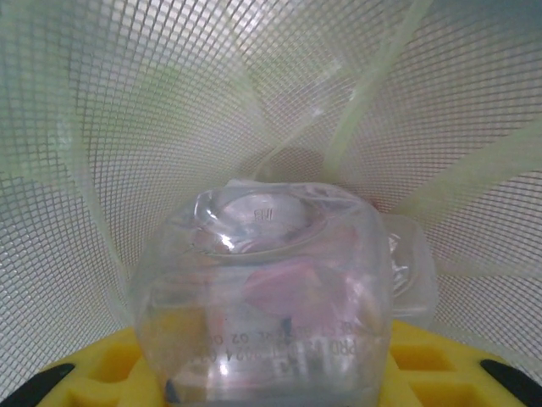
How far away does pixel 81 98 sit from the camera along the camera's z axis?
0.114 m

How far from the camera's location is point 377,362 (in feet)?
0.206

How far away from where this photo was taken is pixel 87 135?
5.02 inches

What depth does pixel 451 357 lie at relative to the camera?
0.216 feet

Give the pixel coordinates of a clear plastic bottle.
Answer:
(262, 280)

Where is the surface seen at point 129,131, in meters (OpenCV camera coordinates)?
(-0.061, -0.031, 0.142)

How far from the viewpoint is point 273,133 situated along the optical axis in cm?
18.6

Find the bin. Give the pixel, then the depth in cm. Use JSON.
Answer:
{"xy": [127, 127], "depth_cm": 14.0}

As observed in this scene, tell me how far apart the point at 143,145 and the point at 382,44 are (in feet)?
0.362

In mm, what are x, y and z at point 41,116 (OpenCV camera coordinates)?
(-75, -28, 107)

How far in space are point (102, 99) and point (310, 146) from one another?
115 mm

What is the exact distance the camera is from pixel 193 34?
0.380 ft

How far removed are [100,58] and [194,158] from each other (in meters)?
0.085

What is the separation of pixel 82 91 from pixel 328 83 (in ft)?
0.319

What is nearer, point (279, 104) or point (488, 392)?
point (488, 392)

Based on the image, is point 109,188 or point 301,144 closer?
point 109,188

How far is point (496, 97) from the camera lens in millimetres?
118

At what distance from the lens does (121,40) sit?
0.106 m

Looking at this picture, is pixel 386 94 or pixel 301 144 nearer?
pixel 386 94
